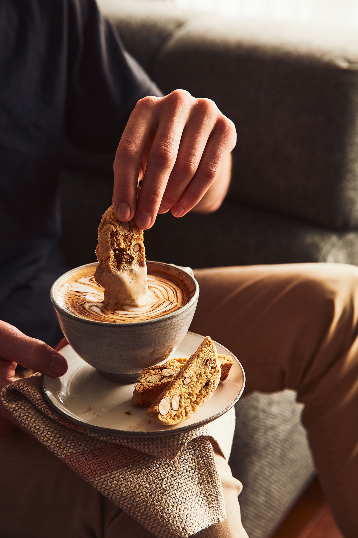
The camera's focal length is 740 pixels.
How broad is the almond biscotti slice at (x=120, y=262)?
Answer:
approx. 3.9 centimetres
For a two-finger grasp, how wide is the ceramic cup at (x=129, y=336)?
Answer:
approx. 9.5 centimetres
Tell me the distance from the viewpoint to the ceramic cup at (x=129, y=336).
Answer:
approx. 54.5 centimetres
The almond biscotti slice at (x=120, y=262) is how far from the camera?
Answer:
approx. 58.9 centimetres
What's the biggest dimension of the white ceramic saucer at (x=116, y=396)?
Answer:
approx. 14.9 centimetres
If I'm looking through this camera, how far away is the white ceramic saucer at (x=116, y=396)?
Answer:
approx. 57.7 centimetres
